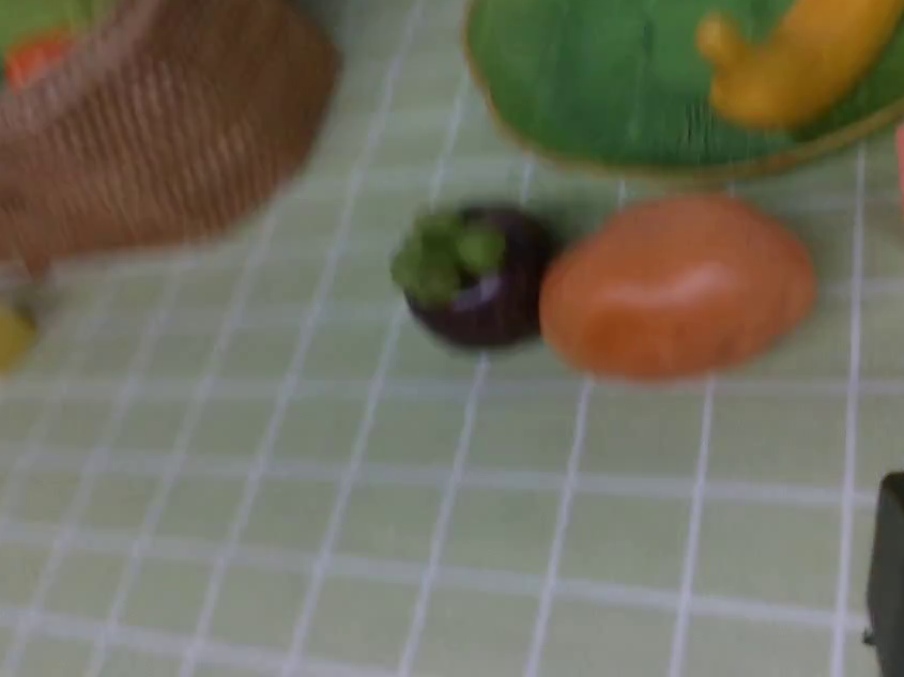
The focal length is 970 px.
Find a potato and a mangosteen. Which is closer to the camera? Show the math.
Potato: at (674, 295), depth ≈ 30.6 cm
Mangosteen: at (479, 247), depth ≈ 34.7 cm
Depths: 30.6 < 34.7
Answer: potato
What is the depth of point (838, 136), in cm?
35.0
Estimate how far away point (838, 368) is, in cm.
32.5
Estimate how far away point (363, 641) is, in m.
0.355
